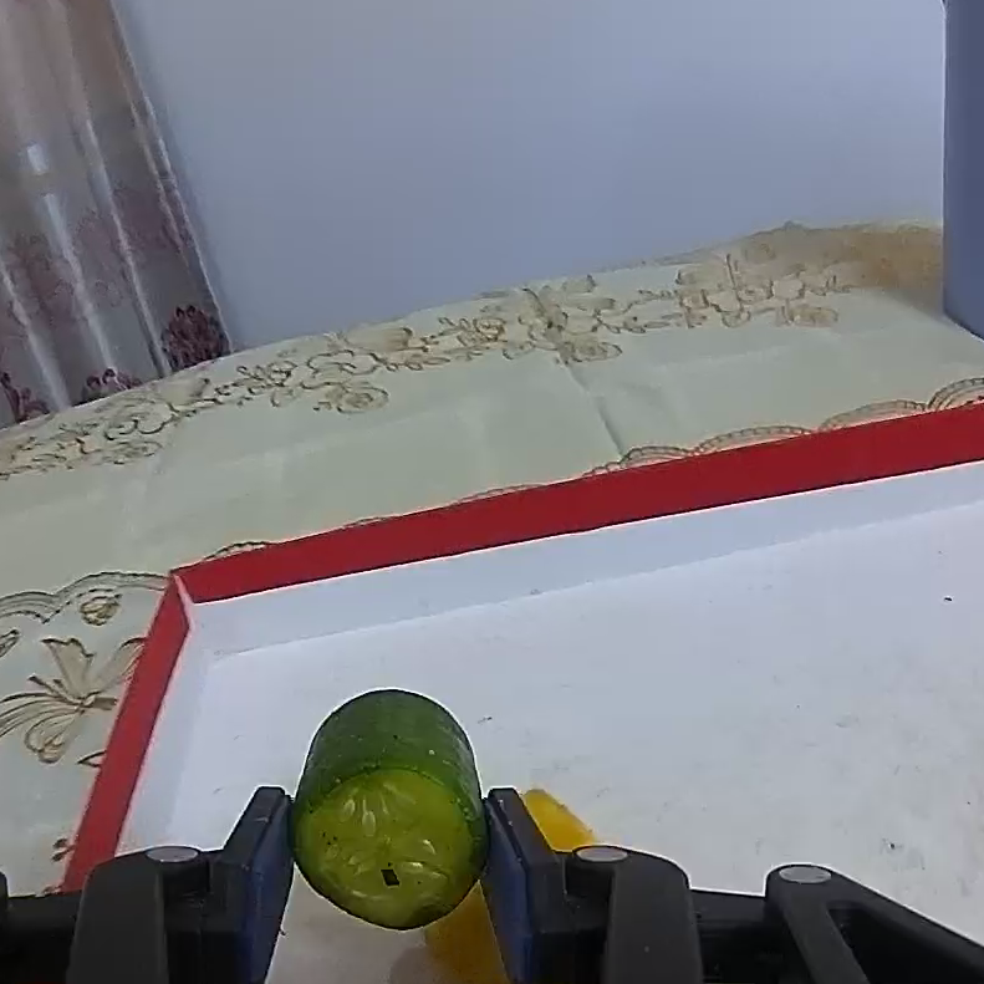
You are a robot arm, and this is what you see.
> Would the green round fruit at (389, 795) make it through a 4 cm-wide passage?
yes
